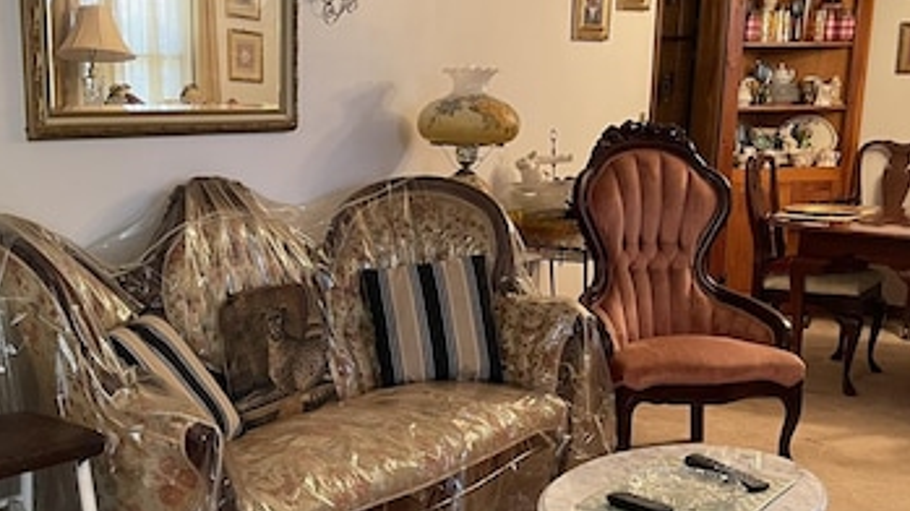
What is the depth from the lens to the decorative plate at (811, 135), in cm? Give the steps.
Edge pixels: (777, 133), (838, 133)
Physical size across the line of sight ~ 34.0 cm
Apparent size = 838 - 777 = 61 px
Focal length ~ 1230 px
Depth = focal length * physical size / apparent size = 1230 * 34.0 / 61 = 685.6 cm
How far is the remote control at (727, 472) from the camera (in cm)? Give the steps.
Edge pixels: (685, 455), (767, 490)
Physical size across the line of sight ~ 20.7 cm
Apparent size = sqrt((767 - 685)**2 + (490 - 455)**2) = 89 px
Depth = focal length * physical size / apparent size = 1230 * 20.7 / 89 = 286.1 cm
